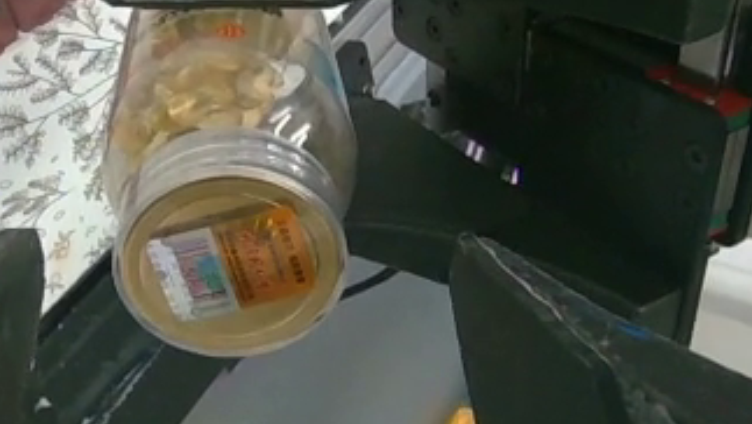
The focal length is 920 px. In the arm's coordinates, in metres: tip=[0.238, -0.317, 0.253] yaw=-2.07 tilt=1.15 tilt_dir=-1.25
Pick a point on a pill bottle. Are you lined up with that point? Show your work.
Pill bottle: at (229, 171)
Going straight down, the gripper lands at: (243, 253)
Error right in the picture ≈ -0.003 m
Error up in the picture ≈ 0.014 m
Picture right, in the arm's axes = (cos(yaw), sin(yaw)) = (cos(-2.07), sin(-2.07)) = (-0.479, -0.878)
Picture up, in the arm's axes = (-sin(yaw), cos(yaw)) = (0.878, -0.479)
Move = error right * picture right + error up * picture up = -0.003 * (-0.479, -0.878) + 0.014 * (0.878, -0.479) = (0.014, -0.004) m
Goal = tip + move = (0.238, -0.317) + (0.014, -0.004) = (0.252, -0.321) m
Length of the move = sqrt(0.014^2 + (-0.004)^2) = 0.015 m
Lined up (within 0.02 m)? 0.015 < 0.02, so yes
